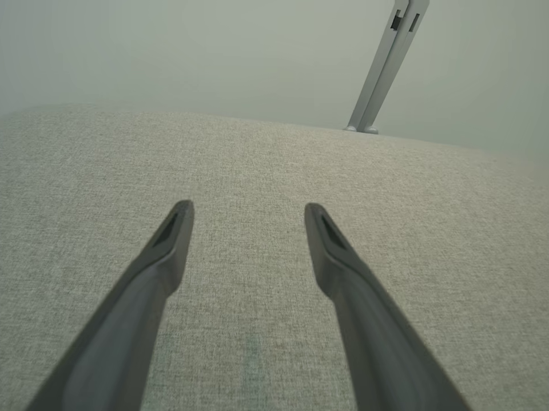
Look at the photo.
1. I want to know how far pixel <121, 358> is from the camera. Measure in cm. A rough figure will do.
6 centimeters
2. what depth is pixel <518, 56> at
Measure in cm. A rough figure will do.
63 centimeters
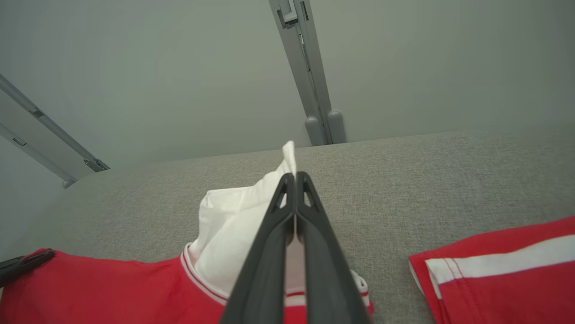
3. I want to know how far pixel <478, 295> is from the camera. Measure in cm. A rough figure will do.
13 centimeters
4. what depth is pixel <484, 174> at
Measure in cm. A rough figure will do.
20 centimeters
